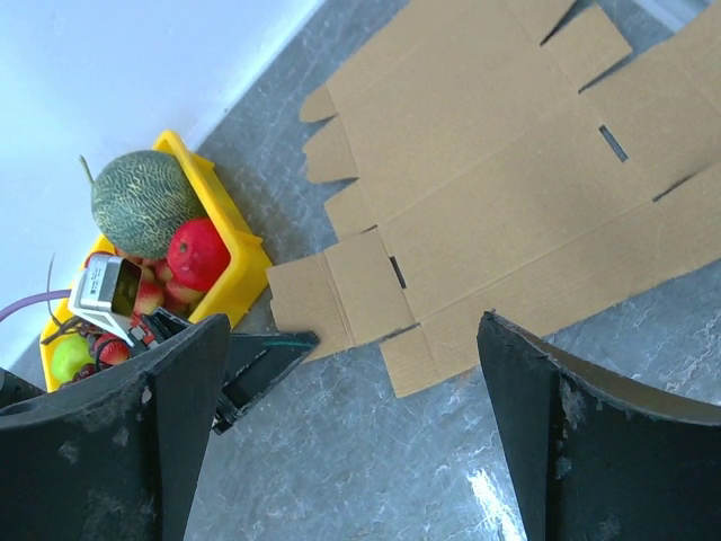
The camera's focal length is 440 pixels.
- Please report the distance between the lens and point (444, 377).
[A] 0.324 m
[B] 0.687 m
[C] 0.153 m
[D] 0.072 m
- [A] 0.324 m
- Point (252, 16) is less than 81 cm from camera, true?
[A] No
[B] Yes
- [B] Yes
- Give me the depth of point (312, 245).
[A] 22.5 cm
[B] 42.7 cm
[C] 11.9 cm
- [B] 42.7 cm
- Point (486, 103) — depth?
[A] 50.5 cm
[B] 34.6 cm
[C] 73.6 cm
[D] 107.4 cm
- [B] 34.6 cm
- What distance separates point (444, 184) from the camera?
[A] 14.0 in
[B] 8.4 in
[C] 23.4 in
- [A] 14.0 in
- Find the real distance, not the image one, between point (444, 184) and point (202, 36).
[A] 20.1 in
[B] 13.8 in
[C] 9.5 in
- [B] 13.8 in
